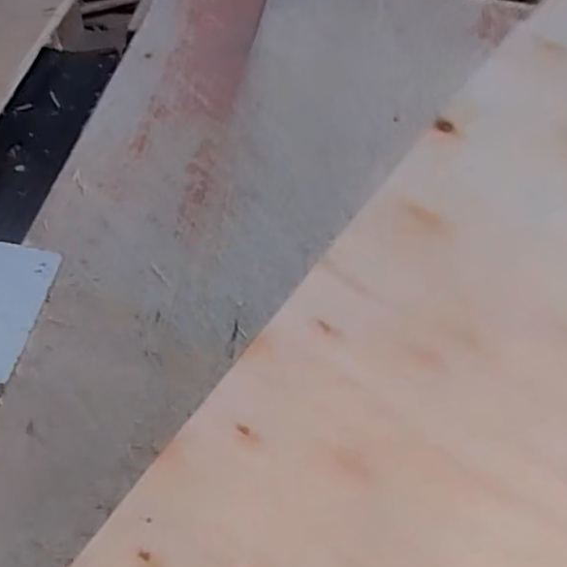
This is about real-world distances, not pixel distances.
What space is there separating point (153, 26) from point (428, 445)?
0.731 meters

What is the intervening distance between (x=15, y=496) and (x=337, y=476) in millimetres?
240

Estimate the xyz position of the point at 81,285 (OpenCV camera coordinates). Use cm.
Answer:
(-19.1, 0.2, 58.7)

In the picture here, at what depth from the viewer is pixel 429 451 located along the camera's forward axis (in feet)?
1.298

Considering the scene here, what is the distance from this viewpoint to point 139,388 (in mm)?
521

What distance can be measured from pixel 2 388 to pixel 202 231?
25.6cm

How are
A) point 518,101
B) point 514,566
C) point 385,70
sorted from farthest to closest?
point 385,70 > point 518,101 > point 514,566

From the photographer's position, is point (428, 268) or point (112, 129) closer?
point (428, 268)

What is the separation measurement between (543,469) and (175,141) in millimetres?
519

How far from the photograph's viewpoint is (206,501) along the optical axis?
0.366 meters

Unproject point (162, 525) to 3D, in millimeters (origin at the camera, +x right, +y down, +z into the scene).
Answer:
(-70, 141, 359)

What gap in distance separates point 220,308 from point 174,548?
0.267m

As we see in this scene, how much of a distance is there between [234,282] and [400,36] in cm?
47.8

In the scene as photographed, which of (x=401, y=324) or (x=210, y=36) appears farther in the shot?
(x=210, y=36)

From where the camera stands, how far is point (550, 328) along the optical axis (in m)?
0.445

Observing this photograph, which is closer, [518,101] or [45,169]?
[518,101]

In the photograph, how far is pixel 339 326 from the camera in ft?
1.386

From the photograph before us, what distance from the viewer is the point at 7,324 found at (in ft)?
1.764

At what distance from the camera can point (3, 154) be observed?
711 millimetres

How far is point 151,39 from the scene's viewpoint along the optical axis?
874 millimetres

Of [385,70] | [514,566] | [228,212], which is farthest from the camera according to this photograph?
[385,70]

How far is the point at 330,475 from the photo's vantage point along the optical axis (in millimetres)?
381

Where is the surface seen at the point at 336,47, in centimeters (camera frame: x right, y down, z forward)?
(6.6, -31.7, 90.3)
